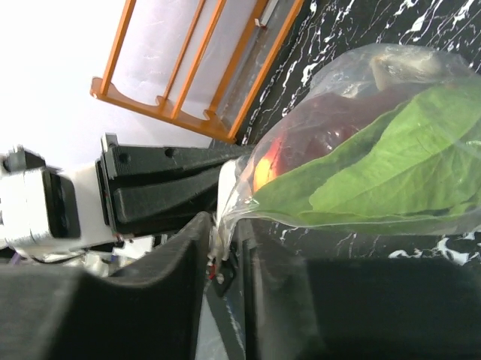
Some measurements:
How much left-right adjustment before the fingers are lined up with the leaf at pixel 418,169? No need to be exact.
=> right 10 centimeters
